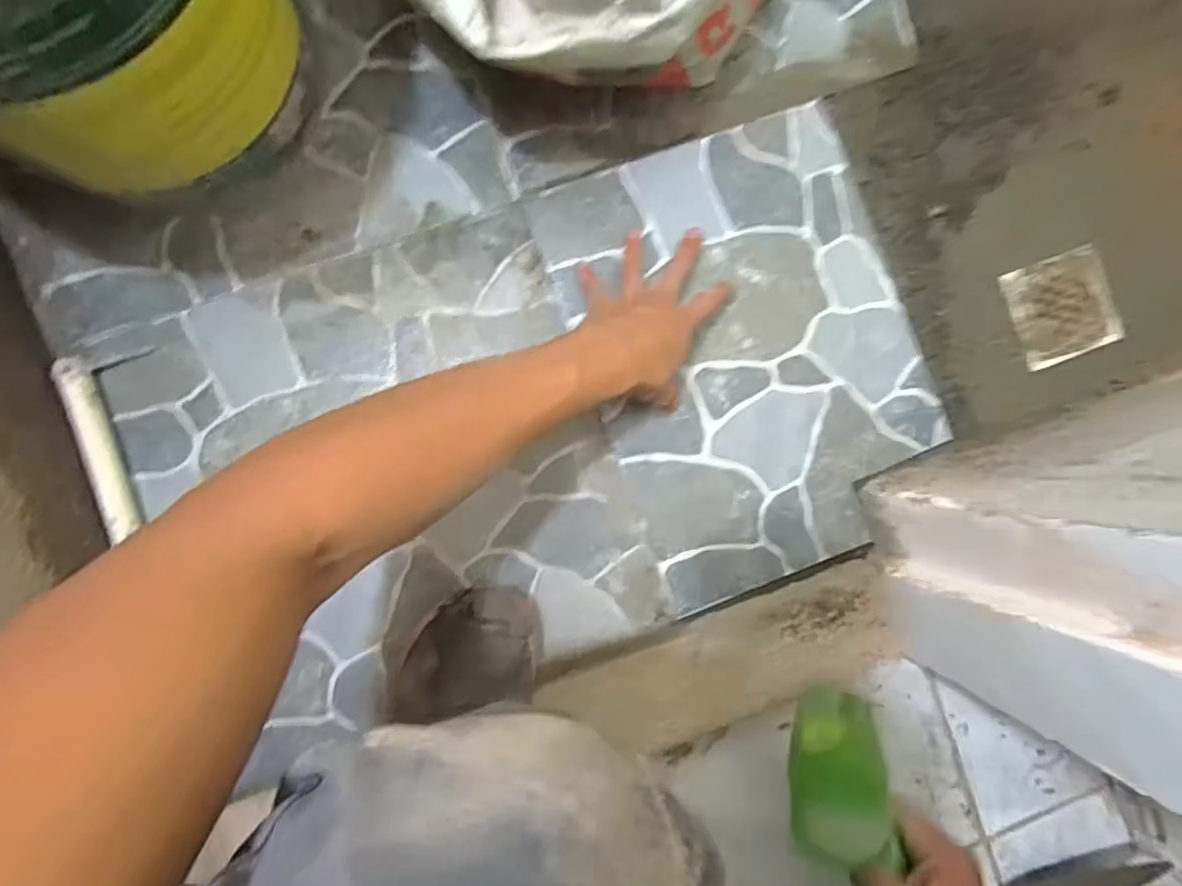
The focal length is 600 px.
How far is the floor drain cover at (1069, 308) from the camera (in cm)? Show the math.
Edge pixels: (1012, 325), (1111, 289)
Real span ≈ 10.6 cm
Apparent span = √((1111 − 1012)² + (325 − 289)²) = 105 px
Distance = focal length × real span / apparent span = 600 × 10.6 / 105 = 60.6 cm
